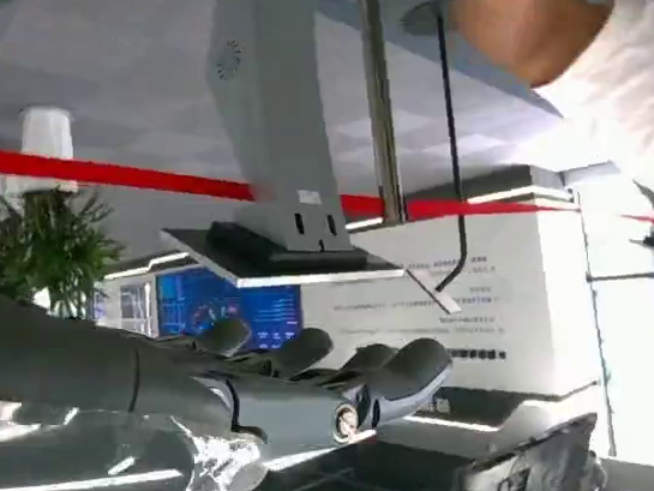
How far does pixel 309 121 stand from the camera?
122.0 cm

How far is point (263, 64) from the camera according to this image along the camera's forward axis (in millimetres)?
1155

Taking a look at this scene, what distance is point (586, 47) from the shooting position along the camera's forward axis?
1.735 ft

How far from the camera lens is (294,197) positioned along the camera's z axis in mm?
1136

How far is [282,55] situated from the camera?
3.928 ft

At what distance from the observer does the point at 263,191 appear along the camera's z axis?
1137 mm

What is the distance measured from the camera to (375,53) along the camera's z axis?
147.5 centimetres

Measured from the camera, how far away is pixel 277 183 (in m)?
1.12

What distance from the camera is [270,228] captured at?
111.6 cm
